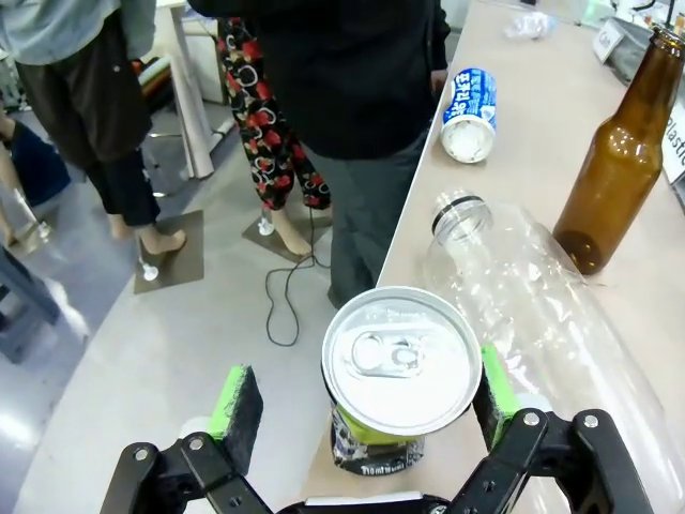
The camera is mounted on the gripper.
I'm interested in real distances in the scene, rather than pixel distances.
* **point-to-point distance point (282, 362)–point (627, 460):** 116.5 cm.
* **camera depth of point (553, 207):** 31.1 cm.
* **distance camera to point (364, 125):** 60.0 cm.
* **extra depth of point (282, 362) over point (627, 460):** 110.6 cm.
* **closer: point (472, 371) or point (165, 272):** Point (472, 371).
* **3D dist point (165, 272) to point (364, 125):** 111.9 cm.
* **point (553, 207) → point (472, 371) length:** 25.8 cm.
